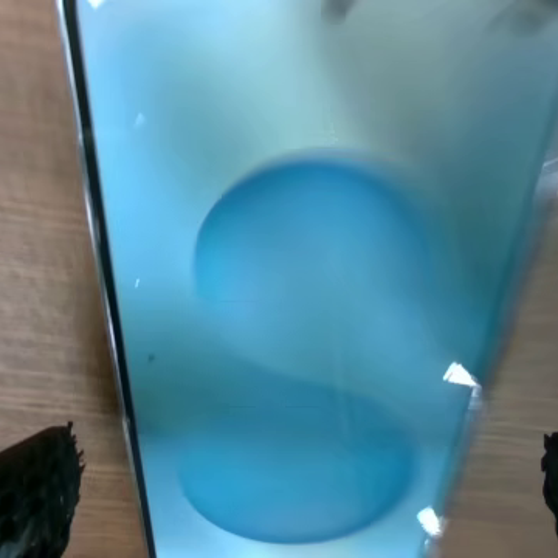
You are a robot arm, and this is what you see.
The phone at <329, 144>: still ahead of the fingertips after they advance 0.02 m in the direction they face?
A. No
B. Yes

A. No

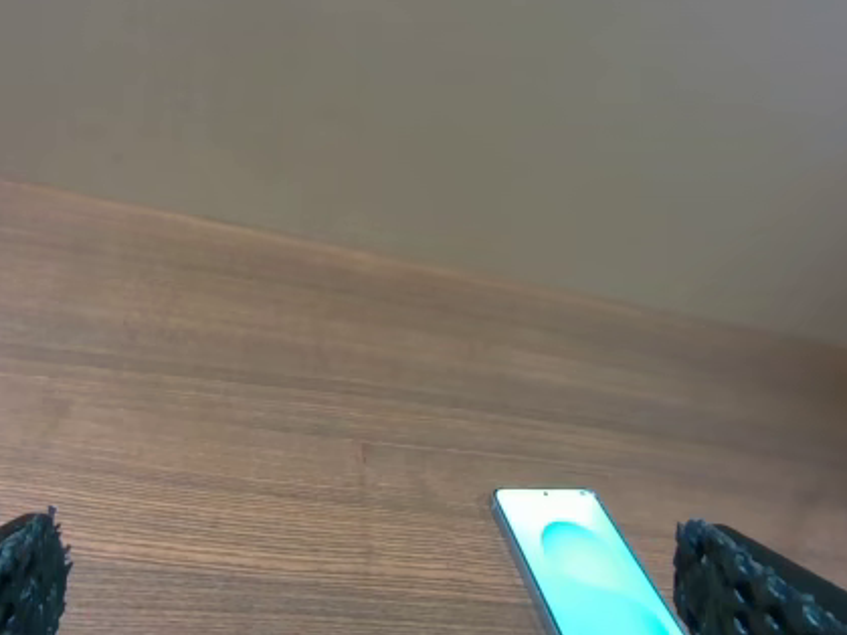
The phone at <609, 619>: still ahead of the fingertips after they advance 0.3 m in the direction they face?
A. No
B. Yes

A. No

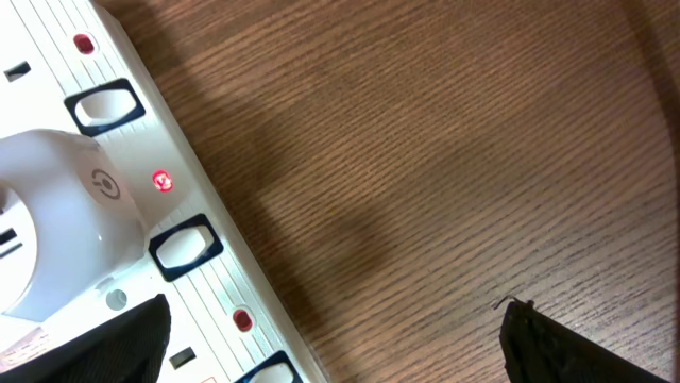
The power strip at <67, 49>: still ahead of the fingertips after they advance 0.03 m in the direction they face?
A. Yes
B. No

A. Yes

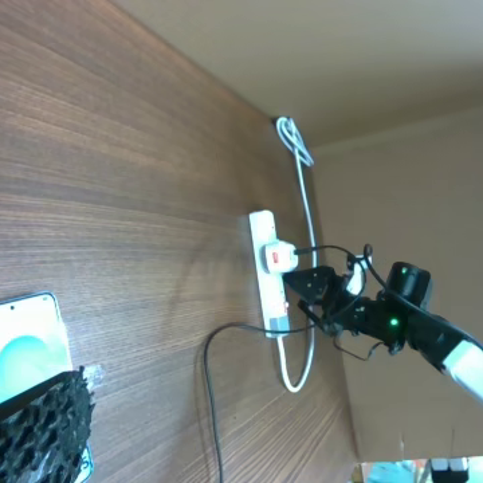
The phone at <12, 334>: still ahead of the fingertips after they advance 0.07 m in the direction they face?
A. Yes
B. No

A. Yes

